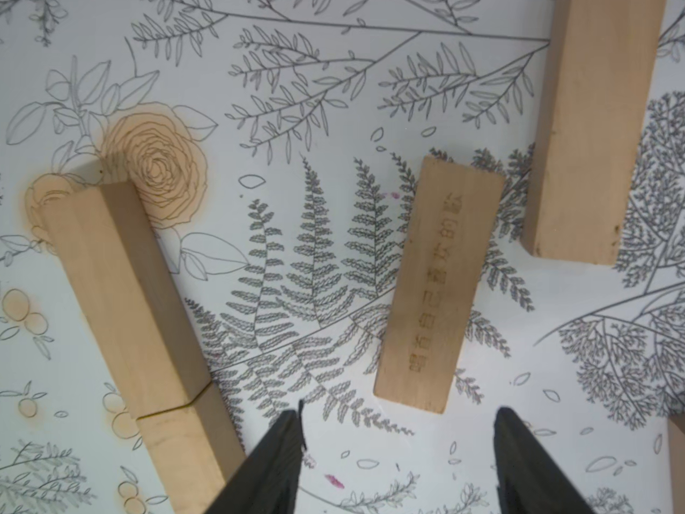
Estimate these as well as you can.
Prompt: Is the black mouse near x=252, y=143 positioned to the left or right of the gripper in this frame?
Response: not in this picture

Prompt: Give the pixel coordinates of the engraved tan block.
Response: x=439, y=283

